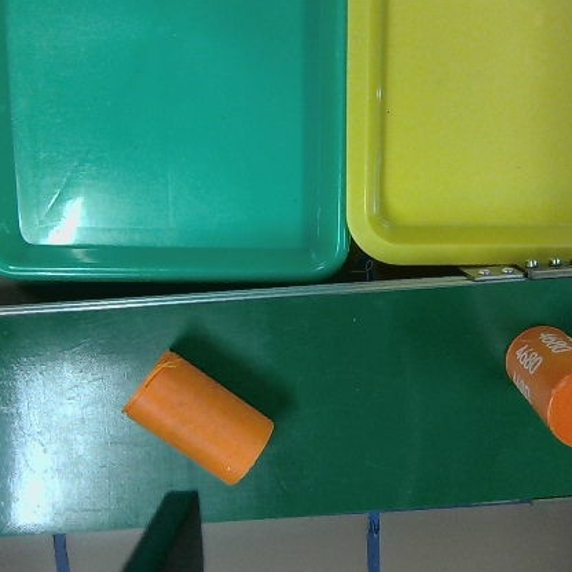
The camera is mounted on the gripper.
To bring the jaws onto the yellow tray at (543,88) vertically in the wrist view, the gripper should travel 15.3 cm up.
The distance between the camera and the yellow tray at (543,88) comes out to 44.8 cm.
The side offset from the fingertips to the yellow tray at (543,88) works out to 12.7 cm right.
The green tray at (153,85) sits 36.1 cm from the gripper's fingertips.
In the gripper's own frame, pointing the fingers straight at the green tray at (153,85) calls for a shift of 14.3 cm left and 15.2 cm up.
